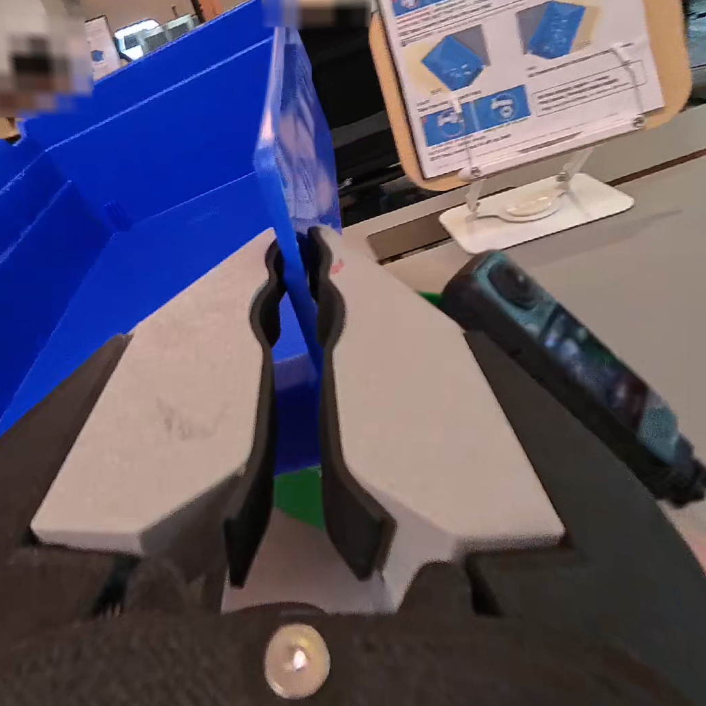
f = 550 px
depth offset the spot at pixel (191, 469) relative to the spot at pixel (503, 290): -17 cm
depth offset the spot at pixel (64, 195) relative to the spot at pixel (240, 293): 24 cm
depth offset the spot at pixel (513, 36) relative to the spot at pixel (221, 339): 51 cm
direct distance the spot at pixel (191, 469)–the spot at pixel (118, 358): 3 cm
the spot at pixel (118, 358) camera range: 9 cm
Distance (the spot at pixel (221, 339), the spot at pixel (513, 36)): 67 cm
